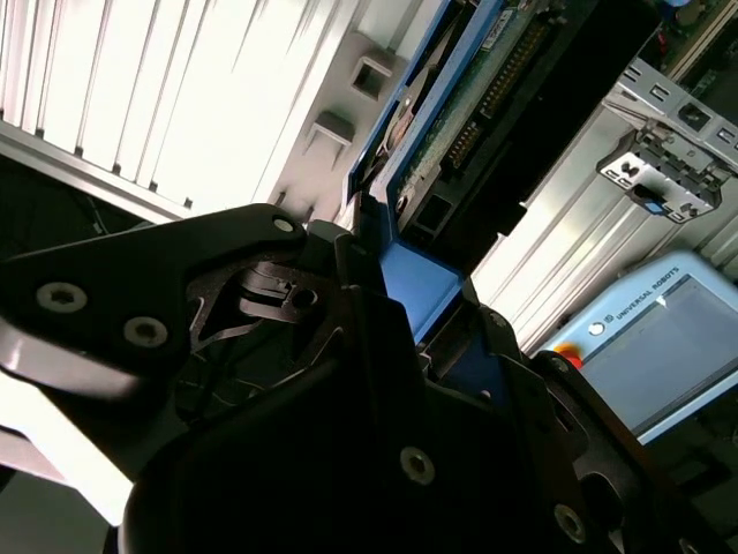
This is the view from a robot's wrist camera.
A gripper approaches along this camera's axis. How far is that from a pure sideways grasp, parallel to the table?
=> 59°
